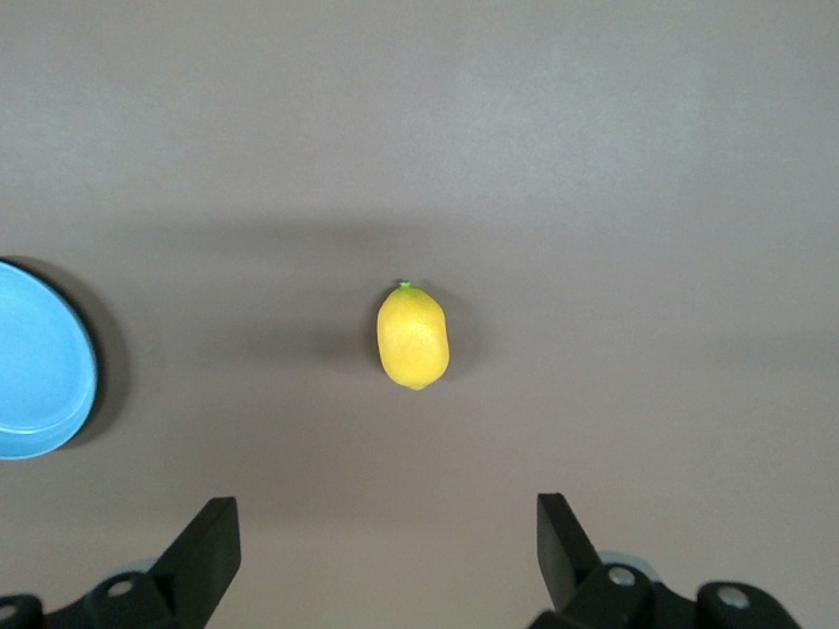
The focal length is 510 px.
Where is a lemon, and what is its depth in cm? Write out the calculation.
Location: (412, 320)
Edge pixels: (405, 281), (419, 389)
Apparent span = √((419 - 405)² + (389 - 281)²) = 109 px
Actual span ≈ 9.1 cm
Distance = focal length × actual span / apparent span = 510 × 9.1 / 109 = 42.6 cm
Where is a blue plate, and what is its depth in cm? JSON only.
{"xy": [47, 357], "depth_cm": 47.0}
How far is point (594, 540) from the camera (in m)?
0.511
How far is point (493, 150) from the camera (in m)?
0.421
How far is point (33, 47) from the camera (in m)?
0.416
